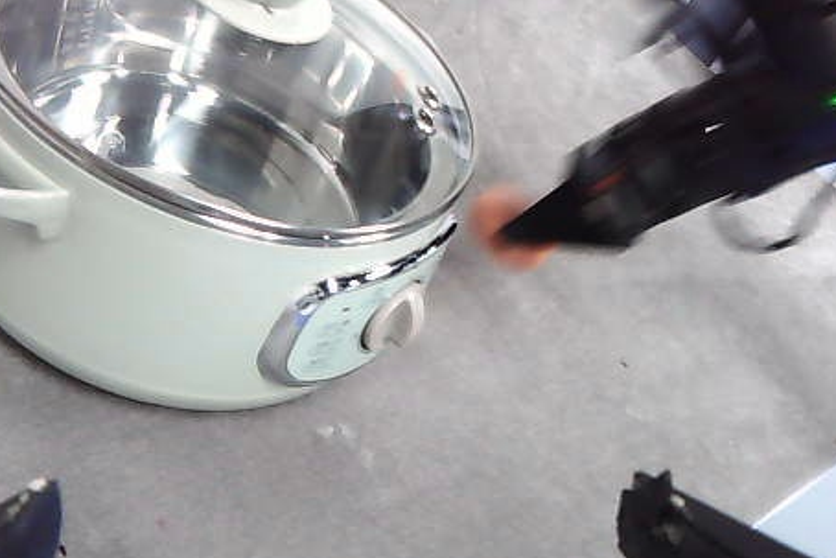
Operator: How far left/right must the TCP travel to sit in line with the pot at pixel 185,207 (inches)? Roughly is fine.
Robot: 2 inches left
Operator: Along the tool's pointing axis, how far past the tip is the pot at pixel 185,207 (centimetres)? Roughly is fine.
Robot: 18 centimetres
